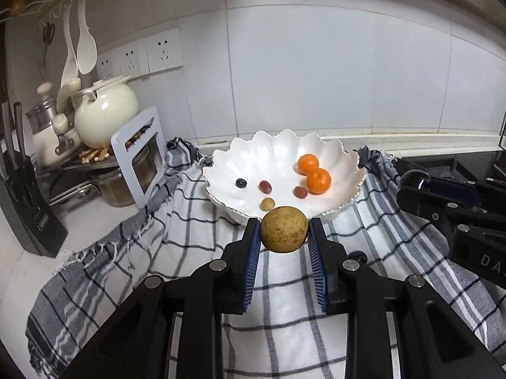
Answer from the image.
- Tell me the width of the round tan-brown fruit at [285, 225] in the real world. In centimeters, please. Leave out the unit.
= 2.4
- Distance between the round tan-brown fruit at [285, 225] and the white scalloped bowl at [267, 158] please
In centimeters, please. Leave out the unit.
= 37.8
